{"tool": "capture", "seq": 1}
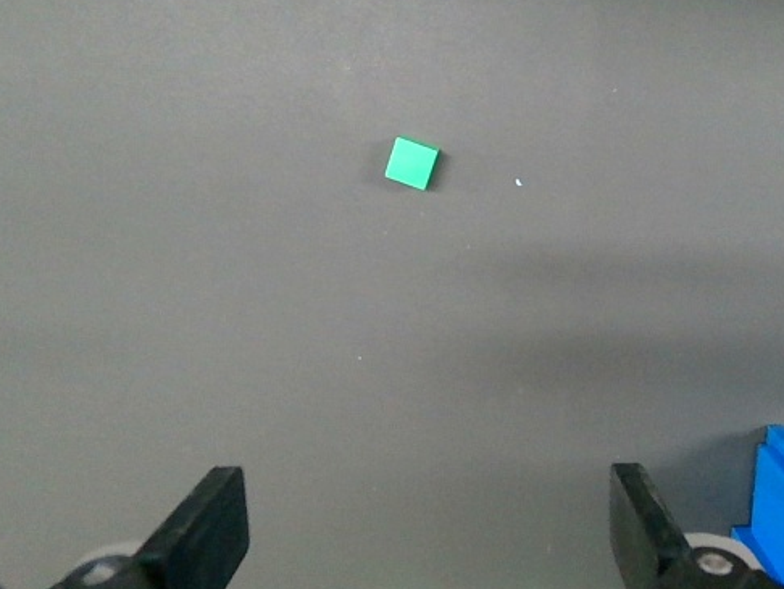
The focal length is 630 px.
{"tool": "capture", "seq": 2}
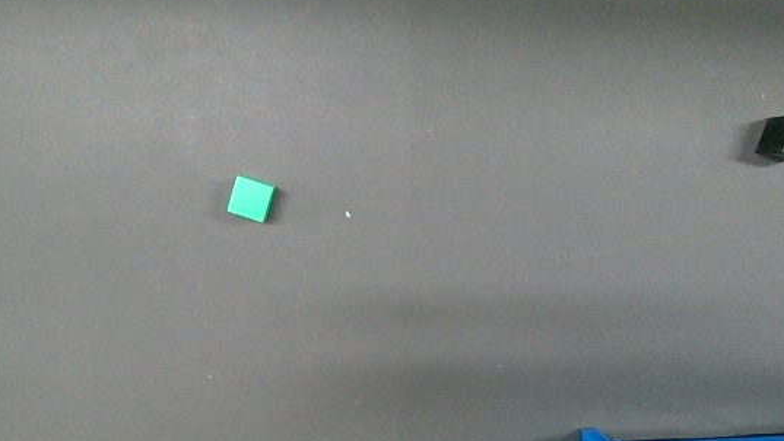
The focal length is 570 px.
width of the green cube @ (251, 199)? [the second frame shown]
Something like 4.2 cm.
